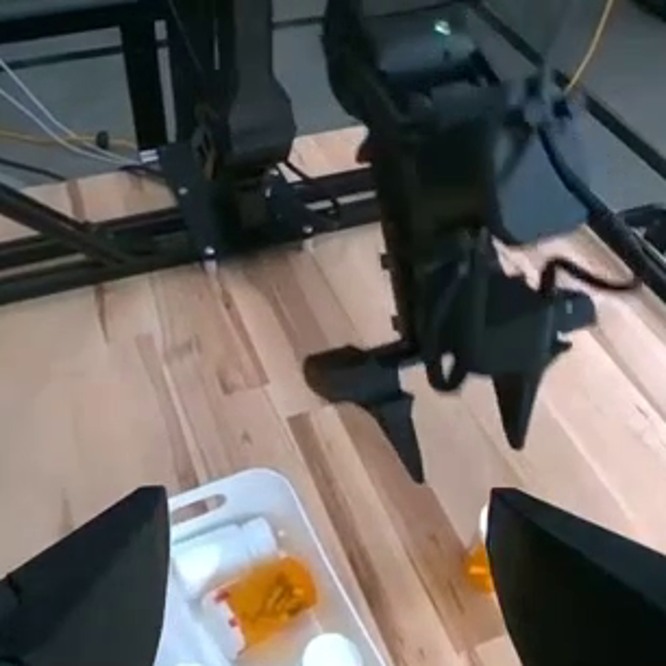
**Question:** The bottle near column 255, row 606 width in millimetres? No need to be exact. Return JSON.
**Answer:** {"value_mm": 45}

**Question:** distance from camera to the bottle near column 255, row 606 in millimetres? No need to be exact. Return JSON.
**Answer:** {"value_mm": 489}

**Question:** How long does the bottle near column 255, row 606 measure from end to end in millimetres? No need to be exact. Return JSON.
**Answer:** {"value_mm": 80}

